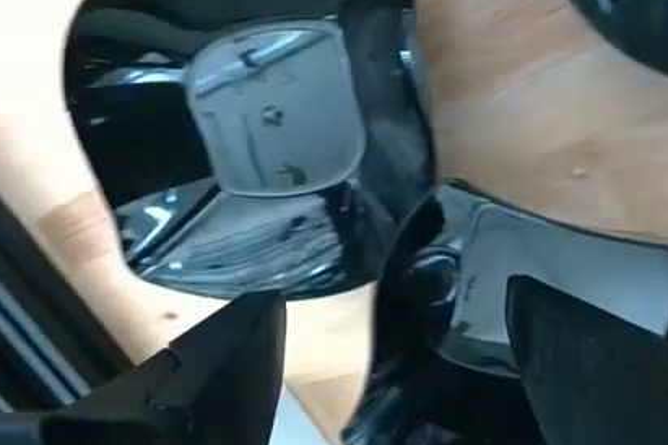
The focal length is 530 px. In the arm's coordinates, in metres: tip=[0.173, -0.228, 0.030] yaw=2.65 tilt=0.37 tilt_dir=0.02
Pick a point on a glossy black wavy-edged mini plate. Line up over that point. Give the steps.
Glossy black wavy-edged mini plate: pixel (246, 85)
Where the gripper would land: (412, 242)
Error right in the picture ≈ -0.039 m
Error up in the picture ≈ 0.036 m
Picture right, in the arm's axes = (cos(yaw), sin(yaw)) = (cos(2.65), sin(2.65)) = (-0.882, 0.472)
Picture up, in the arm's axes = (-sin(yaw), cos(yaw)) = (-0.472, -0.882)
Move = error right · picture right + error up · picture up = -0.039 · (-0.882, 0.472) + 0.036 · (-0.472, -0.882) = (0.017, -0.050) m
Target = tip + move = (0.173, -0.228) + (0.017, -0.050) = (0.190, -0.278) m
Distance to move = √(0.017² + (-0.050)²) = 0.053 m
Lined up before the move (within 0.02 m)? 0.053 ≥ 0.02, so no
